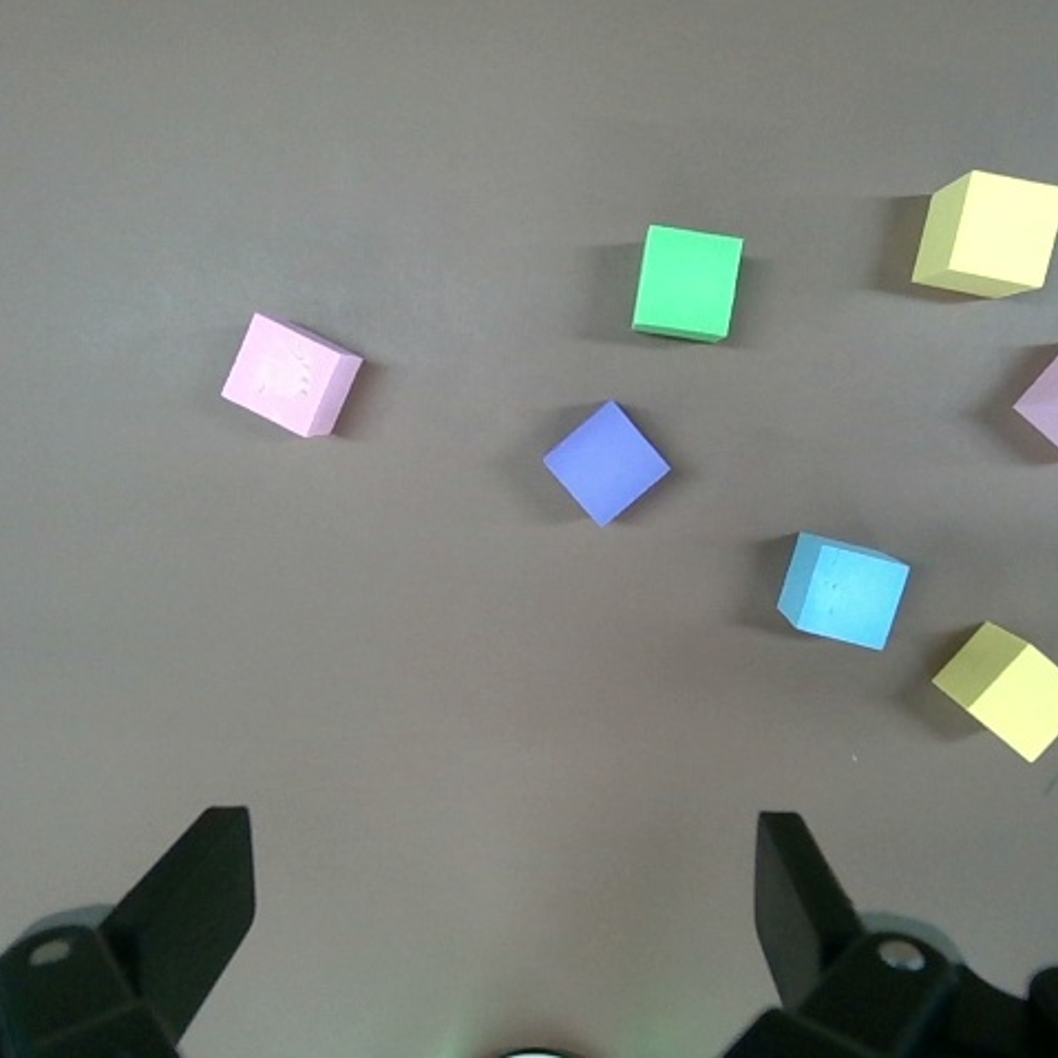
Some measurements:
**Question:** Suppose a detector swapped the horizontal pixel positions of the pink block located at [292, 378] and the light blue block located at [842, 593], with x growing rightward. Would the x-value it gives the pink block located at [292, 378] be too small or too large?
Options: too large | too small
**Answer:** too large

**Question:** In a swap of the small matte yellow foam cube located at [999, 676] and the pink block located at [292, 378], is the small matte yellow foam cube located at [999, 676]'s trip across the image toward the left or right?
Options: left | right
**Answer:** left

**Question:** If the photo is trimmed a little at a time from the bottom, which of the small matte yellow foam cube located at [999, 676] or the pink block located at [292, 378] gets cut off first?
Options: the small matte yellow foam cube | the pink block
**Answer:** the small matte yellow foam cube

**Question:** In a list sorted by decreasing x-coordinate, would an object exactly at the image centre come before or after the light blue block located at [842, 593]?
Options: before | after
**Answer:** after

